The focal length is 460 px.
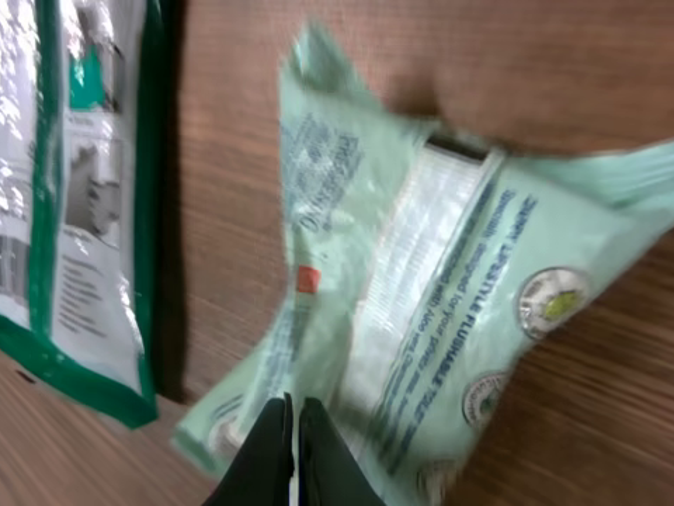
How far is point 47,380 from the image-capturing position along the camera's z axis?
198 mm

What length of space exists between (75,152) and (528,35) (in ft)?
0.538

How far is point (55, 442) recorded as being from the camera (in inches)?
9.40

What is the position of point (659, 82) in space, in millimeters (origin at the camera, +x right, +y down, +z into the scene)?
(62, -33, 94)

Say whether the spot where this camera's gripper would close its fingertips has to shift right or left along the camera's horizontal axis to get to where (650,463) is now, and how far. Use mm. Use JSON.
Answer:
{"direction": "right", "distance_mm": 76}

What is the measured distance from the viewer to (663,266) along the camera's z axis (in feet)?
0.320

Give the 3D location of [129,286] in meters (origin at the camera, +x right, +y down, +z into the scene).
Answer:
(-0.076, 0.012, 0.160)

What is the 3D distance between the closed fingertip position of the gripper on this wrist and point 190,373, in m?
0.094

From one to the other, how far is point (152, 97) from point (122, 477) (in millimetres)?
175

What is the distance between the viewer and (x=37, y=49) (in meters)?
0.179

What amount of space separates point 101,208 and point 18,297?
0.287 feet

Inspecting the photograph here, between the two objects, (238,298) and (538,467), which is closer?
(538,467)

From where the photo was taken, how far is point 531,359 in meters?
0.112

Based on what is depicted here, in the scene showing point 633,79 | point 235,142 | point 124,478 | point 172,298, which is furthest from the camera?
point 124,478

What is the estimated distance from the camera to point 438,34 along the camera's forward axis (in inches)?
4.43

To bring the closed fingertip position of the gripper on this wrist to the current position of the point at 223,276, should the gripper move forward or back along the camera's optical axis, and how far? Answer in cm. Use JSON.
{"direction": "forward", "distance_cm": 6.3}

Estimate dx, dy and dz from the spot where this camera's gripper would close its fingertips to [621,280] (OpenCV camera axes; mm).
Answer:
(69, -29, 7)

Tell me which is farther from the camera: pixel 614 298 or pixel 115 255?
pixel 115 255

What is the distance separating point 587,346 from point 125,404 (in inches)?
6.37

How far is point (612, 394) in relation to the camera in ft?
0.344

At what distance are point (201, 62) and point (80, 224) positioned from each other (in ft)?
0.272

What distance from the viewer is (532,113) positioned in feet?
0.345

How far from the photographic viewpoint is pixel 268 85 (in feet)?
0.453

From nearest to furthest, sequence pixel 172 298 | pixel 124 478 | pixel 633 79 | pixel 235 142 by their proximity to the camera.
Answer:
1. pixel 633 79
2. pixel 235 142
3. pixel 172 298
4. pixel 124 478

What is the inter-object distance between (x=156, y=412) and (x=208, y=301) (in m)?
0.053

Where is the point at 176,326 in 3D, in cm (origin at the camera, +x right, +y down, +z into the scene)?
(-6.3, 2.9, 17.4)

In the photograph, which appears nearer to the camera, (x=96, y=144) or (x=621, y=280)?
(x=621, y=280)
